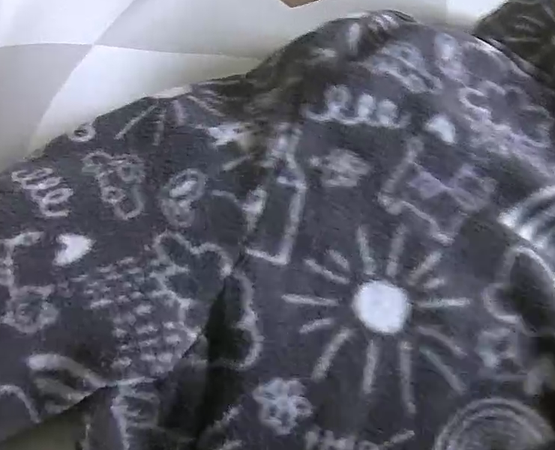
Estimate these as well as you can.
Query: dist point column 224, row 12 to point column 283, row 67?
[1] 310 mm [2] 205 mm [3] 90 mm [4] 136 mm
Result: 4
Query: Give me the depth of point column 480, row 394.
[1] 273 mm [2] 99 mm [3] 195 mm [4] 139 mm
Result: 4
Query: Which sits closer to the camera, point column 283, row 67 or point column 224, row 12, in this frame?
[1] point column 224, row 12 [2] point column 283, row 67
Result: 2
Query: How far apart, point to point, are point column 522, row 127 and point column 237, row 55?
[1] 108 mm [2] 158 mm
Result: 2
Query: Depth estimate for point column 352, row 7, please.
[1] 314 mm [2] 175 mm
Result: 1
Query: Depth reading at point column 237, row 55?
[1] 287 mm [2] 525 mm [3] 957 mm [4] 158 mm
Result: 1
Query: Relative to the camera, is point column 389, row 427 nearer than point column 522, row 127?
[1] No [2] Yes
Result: 2
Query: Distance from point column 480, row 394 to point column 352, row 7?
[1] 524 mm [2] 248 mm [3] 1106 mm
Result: 2
